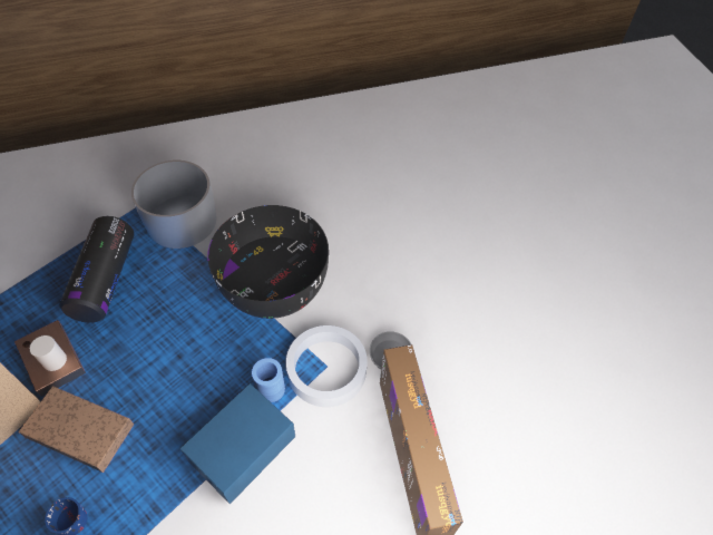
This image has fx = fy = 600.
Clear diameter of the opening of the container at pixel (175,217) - 9.4 centimeters
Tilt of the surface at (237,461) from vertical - 90 degrees
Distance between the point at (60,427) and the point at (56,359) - 7.7 centimeters
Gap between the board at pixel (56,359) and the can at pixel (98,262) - 1.1 centimeters
